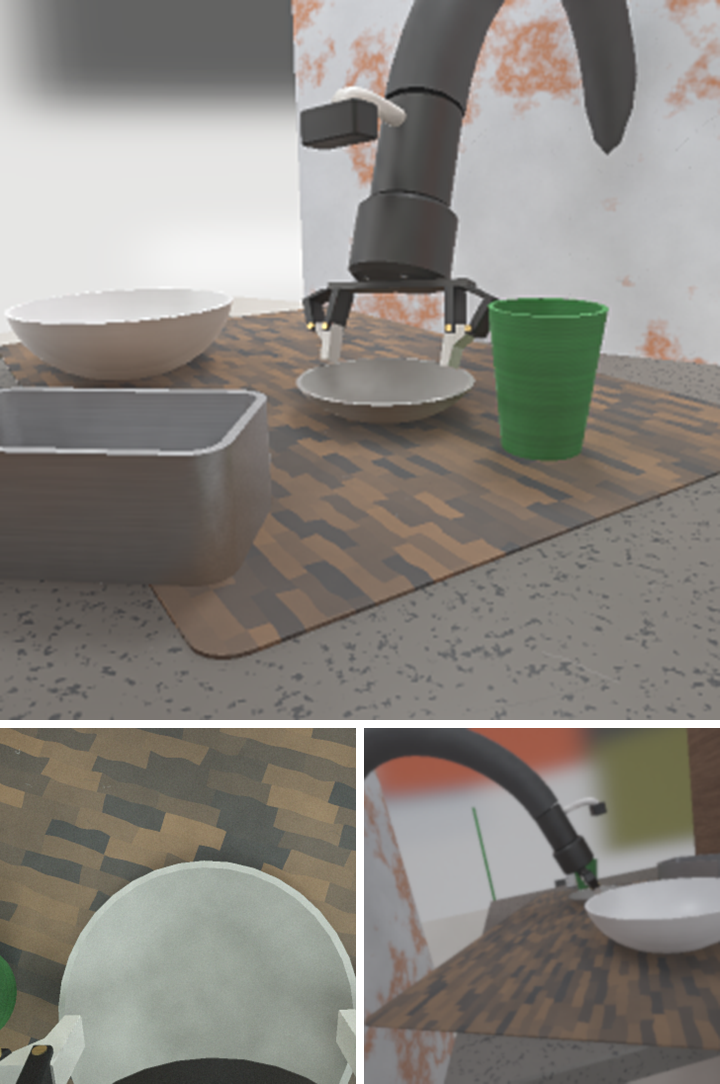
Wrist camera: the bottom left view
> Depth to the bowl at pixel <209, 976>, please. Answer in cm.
17.9
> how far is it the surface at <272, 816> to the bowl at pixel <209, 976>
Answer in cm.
8.6
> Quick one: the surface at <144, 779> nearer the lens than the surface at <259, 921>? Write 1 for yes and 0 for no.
0
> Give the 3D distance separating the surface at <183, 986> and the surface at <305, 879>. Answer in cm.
7.9
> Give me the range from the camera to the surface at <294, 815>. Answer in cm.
18.4
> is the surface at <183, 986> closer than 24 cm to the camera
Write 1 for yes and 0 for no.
1
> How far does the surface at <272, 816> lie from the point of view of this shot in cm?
18.6
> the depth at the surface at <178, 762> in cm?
19.8
